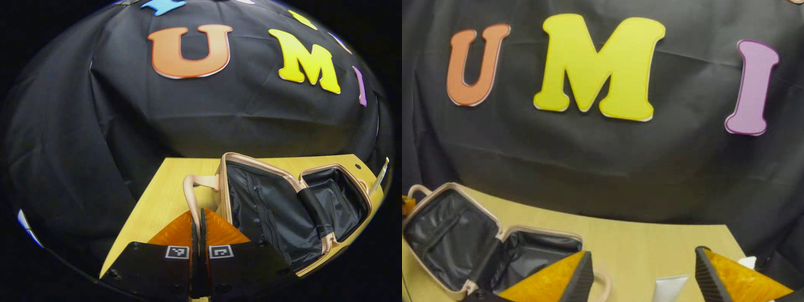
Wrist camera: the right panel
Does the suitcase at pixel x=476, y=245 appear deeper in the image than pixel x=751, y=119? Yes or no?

no

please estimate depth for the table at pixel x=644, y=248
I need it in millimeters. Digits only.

680

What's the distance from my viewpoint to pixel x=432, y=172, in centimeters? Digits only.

91.8

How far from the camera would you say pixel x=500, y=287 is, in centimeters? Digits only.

45.5

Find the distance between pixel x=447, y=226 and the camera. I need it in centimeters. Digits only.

56.9

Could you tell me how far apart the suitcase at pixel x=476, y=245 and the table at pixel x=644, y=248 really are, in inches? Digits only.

18.7

